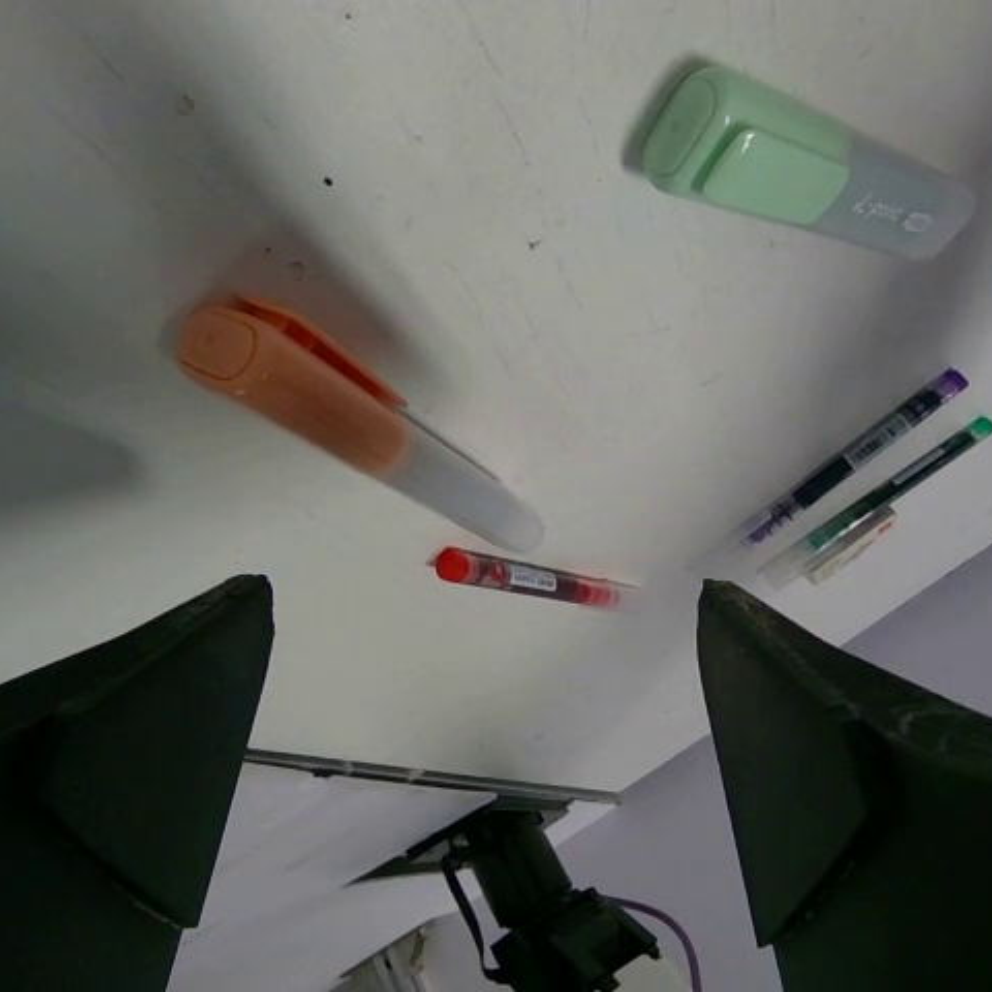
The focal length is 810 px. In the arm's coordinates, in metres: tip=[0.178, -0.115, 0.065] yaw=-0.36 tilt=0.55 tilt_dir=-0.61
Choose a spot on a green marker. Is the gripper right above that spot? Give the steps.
Green marker: pixel (734, 143)
Going straight down, the gripper lands at: (401, 469)
Error right in the image ≈ 0.074 m
Error up in the image ≈ 0.046 m
Image right, in the arm's axes = (cos(yaw), sin(yaw)) = (cos(-0.36), sin(-0.36)) = (0.936, -0.352)
Image up, in the arm's axes = (-sin(yaw), cos(yaw)) = (0.352, 0.936)
Move = error right * image right + error up * image up = 0.074 * (0.936, -0.352) + 0.046 * (0.352, 0.936) = (0.085, 0.017) m
Target = tip + move = (0.178, -0.115) + (0.085, 0.017) = (0.263, -0.098) m
Distance to move = sqrt(0.085^2 + 0.017^2) = 0.087 m
Lined up (within 0.02 m)? 0.087 >= 0.02, so no
